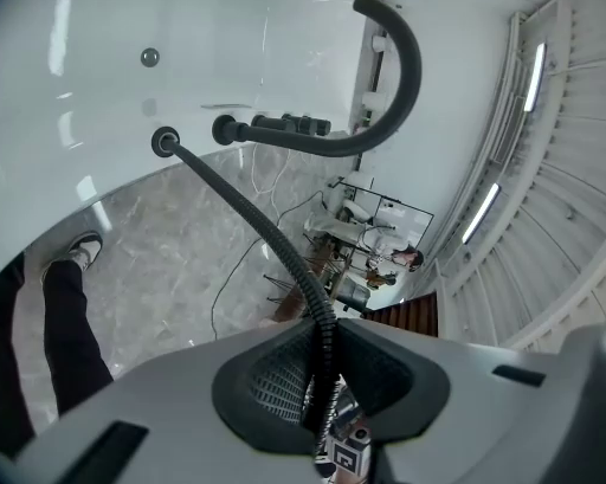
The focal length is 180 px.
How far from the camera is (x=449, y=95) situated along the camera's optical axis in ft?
6.549

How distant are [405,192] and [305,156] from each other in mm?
2918

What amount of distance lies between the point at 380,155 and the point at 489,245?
8.877 feet

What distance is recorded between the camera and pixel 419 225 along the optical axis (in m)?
2.393

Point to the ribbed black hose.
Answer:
(249, 213)

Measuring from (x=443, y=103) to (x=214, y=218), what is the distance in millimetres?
4028

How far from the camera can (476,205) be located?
2.641 m

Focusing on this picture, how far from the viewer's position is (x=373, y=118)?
2.955 metres

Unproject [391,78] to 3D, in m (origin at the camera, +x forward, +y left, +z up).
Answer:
(2.344, -1.570, 3.064)

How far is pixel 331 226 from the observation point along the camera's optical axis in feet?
7.082

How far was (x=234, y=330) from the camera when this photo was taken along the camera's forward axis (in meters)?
1.661

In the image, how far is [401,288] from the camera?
176.18 inches

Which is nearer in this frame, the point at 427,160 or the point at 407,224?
the point at 407,224

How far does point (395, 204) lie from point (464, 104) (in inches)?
97.30

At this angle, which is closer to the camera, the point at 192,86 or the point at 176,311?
the point at 192,86

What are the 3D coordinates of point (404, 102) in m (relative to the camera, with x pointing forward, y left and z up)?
(0.137, -0.102, 0.145)

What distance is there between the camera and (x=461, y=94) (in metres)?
1.859

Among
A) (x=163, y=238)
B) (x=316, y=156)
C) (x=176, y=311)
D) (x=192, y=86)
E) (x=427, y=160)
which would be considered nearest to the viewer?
(x=192, y=86)
